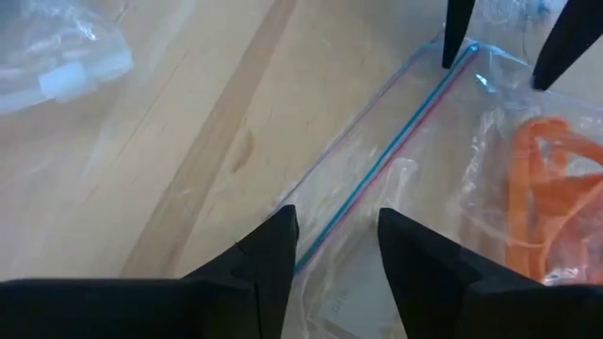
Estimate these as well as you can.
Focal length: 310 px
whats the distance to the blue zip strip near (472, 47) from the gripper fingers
I estimate 101 mm.
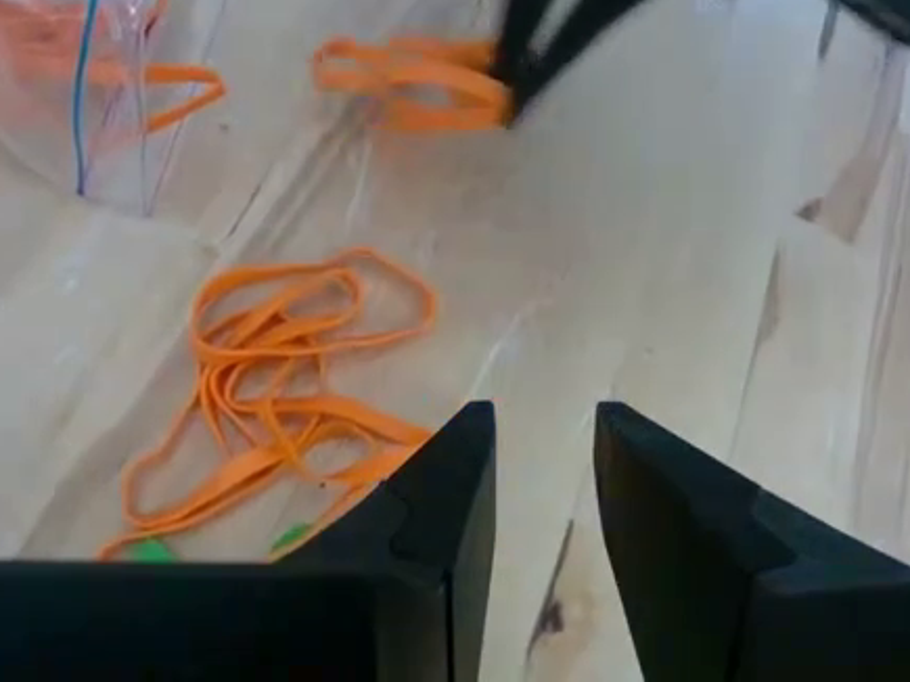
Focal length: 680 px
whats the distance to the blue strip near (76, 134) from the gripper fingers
I estimate 188 mm.
